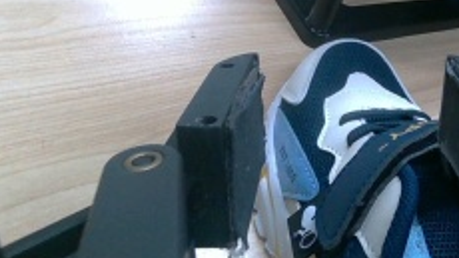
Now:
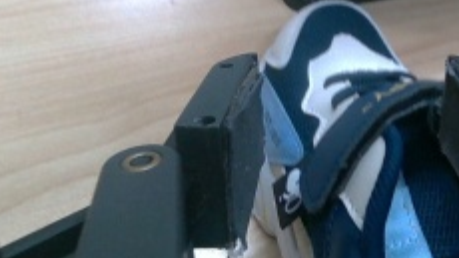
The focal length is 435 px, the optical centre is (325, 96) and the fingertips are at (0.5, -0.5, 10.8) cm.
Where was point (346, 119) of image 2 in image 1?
[362, 156]
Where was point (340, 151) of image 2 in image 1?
[356, 188]
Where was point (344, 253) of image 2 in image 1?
out of view
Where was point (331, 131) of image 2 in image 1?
[347, 168]
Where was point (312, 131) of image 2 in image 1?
[328, 167]
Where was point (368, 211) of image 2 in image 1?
[384, 250]
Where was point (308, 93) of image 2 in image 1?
[324, 129]
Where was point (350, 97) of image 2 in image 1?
[365, 135]
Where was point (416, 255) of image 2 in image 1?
out of view
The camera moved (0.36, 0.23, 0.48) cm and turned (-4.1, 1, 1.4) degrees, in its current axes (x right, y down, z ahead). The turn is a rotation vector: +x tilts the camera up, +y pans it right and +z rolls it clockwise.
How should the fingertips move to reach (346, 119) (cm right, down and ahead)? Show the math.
Match in image 1: (362, 156)
Lens distortion: small
With the camera's turn undone = (362, 156) rotated by (4.1, -1, -1.4) degrees = (355, 124)
Parallax in x = 355 - 346 = 9 px, too small to triangulate
Depth ≈ 14.7 cm
Right of the camera = (x - centre x) × depth / focal length = (346 - 325) × 14.7 / 435 = 0.7 cm
Down from the camera = (y - centre y) × depth / focal length = (119 - 96) × 14.7 / 435 = 0.8 cm
Offset = (right, down, depth) - fingertips = (0.7, 0.8, 14.7) - (0.5, -0.5, 10.8) = (0.2, 1.3, 3.9) cm
If I closed now, would that point be between the fingertips? no
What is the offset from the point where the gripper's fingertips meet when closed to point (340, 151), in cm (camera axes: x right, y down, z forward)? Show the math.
Match in image 1: (356, 188)
Lens distortion: small
With the camera's turn undone = (356, 188) rotated by (4.1, -1, -1.4) degrees = (350, 155)
Parallax in x = 350 - 340 = 10 px
Pixels from centre = 350 - 325 = 25 px
Depth = (focal length × move right - pixels from centre × move ahead) / parallax = (435 × 0.36 - 25 × 0.48) / 10 = (156.6 - 12) / 10 = 144.6 / 10 = 14.5 cm
Right of the camera = (x - centre x) × depth / focal length = (340 - 325) × 14.5 / 435 = 0.5 cm
Down from the camera = (y - centre y) × depth / focal length = (151 - 96) × 14.5 / 435 = 1.8 cm
Offset = (right, down, depth) - fingertips = (0.5, 1.8, 14.5) - (0.5, -0.5, 10.8) = (0.0, 2.3, 3.7) cm
If I closed now, would that point be between the fingertips? no
